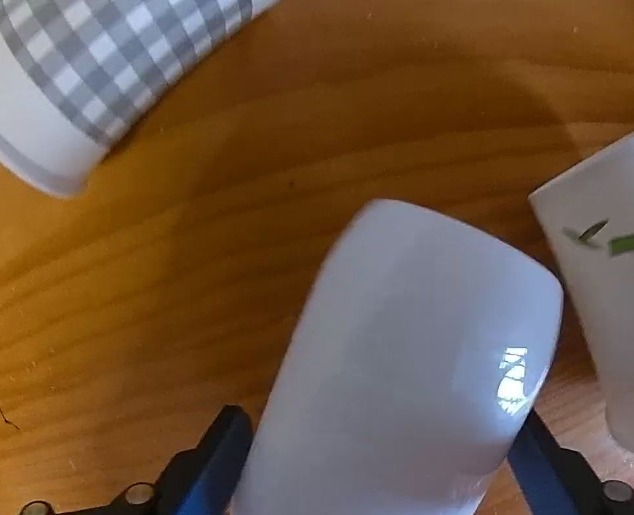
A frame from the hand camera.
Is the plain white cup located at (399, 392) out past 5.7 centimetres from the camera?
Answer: yes
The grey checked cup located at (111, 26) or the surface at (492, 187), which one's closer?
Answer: grey checked cup located at (111, 26)
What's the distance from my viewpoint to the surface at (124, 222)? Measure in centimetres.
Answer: 12.8
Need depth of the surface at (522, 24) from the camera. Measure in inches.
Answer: 4.7
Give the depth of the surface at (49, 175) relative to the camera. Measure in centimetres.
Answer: 8.9
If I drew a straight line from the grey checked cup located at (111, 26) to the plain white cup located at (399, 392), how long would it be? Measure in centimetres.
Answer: 10.5
